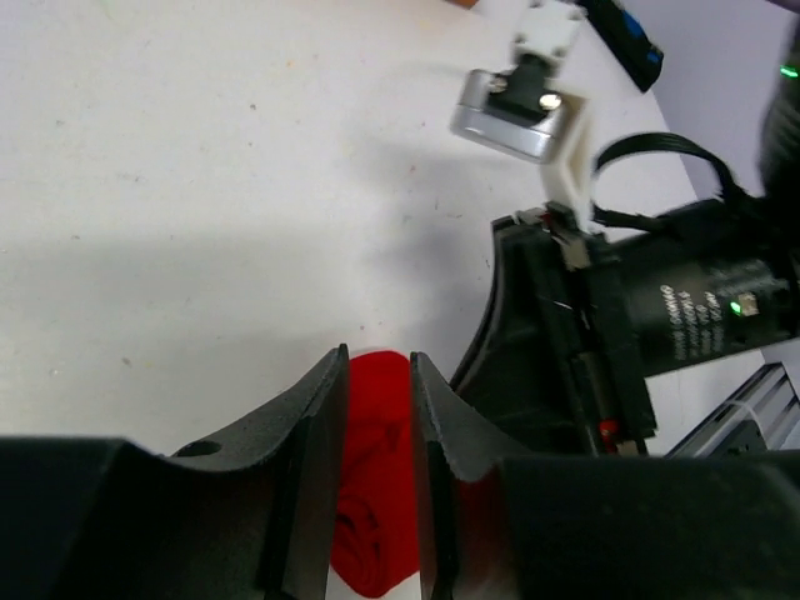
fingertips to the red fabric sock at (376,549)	9.2 cm
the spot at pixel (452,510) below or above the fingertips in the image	below
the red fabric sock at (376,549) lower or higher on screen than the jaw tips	lower
